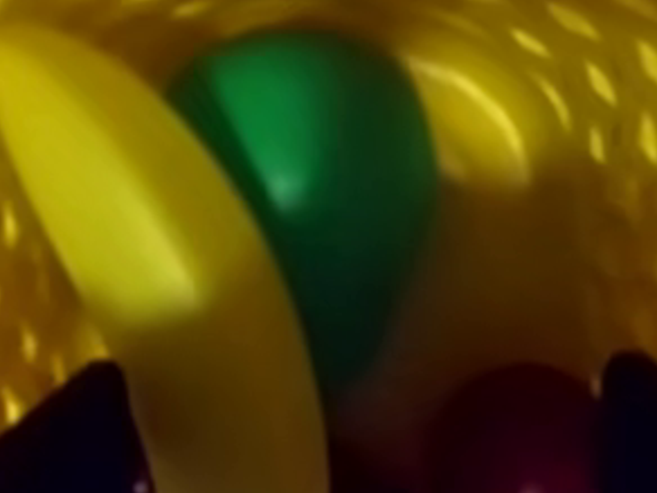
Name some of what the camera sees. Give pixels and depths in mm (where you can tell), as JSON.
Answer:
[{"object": "banana", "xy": [160, 287]}, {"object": "green pear", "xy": [313, 174], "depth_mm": 171}, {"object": "small red fruit", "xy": [518, 446], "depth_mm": 192}]

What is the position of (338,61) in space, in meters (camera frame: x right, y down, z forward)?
(0.002, -0.037, 0.173)

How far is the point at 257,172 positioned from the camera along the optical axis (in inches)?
6.70

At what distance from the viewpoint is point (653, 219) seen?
17.1cm

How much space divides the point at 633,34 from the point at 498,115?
0.046m

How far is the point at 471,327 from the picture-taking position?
0.692ft

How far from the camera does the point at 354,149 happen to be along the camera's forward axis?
17.3 cm

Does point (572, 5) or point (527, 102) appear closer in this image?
point (572, 5)

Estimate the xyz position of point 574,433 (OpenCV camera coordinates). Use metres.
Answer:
(0.056, 0.043, 0.191)

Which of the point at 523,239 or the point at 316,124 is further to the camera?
the point at 523,239

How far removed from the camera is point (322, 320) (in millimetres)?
178

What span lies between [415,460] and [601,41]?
0.114 metres

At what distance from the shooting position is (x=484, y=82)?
0.190 metres

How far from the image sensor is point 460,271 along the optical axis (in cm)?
20.8

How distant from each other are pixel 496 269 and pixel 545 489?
5.4 centimetres

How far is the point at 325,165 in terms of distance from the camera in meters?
0.171

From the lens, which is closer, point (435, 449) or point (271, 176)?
point (271, 176)
